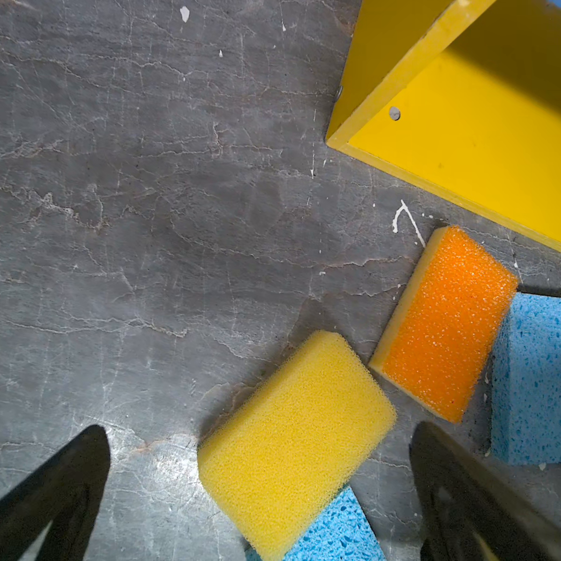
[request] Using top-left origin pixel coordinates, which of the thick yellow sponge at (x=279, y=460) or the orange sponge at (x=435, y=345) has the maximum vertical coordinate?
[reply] The thick yellow sponge
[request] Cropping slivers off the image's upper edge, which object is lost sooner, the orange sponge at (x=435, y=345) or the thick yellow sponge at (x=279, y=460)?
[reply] The orange sponge
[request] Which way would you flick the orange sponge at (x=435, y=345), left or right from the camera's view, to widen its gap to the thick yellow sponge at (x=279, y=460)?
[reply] Right
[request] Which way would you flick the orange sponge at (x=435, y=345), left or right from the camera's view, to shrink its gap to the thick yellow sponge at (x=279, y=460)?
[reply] Left
